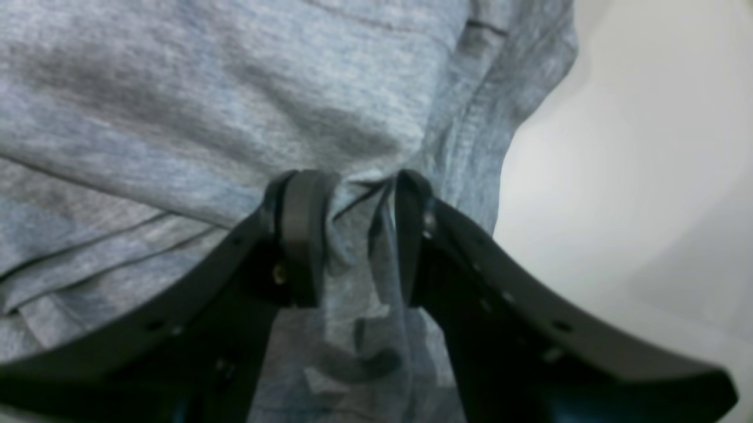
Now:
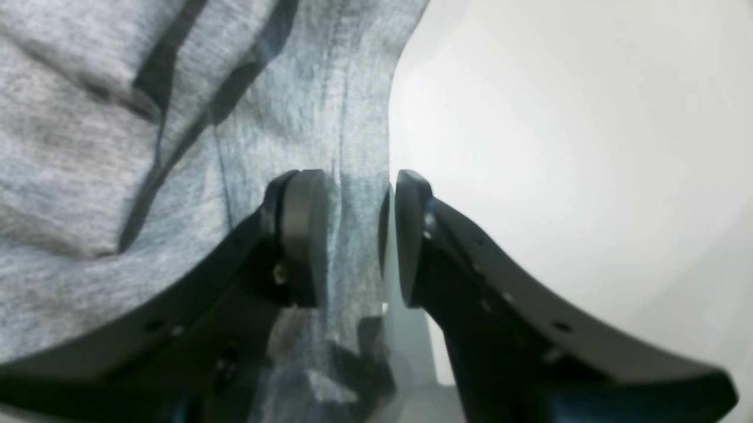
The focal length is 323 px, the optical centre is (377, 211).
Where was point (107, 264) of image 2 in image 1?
[142, 234]
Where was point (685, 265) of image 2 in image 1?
[667, 241]
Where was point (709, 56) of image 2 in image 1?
[682, 49]
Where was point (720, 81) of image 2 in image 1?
[693, 72]
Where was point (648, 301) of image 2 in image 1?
[633, 275]
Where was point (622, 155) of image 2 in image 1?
[605, 139]
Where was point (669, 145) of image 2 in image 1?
[648, 131]
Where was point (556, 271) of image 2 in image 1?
[548, 246]
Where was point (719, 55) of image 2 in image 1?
[691, 48]
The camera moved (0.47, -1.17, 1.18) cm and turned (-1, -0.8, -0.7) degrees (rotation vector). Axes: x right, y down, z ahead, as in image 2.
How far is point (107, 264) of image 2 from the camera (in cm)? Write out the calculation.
Match in image 1: (142, 234)
Lens distortion: small
With the camera's turn undone = (142, 234) rotated by (1, 0.8, 0.7) degrees = (149, 225)
Parallax in x = 149 - 107 = 42 px
Pixels from centre = 149 - 377 = -228 px
Depth = (focal length * move right - pixels from centre * move ahead) / parallax = (323 * 0.47 - (-228) * 1.18) / 42 = (151.81 - (-269.04)) / 42 = 420.85 / 42 = 10.0 cm
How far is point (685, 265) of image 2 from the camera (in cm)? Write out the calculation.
Match in image 1: (667, 241)
Lens distortion: small
With the camera's turn undone = (667, 241) rotated by (1, 0.8, 0.7) degrees = (674, 239)
Parallax in y = 239 - 265 = -26 px
Pixels from centre = 239 - 211 = 28 px
Depth = (focal length * move down - pixels from centre * move ahead) / parallax = (323 * (-1.17) - 28 * 1.18) / (-26) = (-377.91 - 33.04) / (-26) = -410.95 / (-26) = 15.8 cm
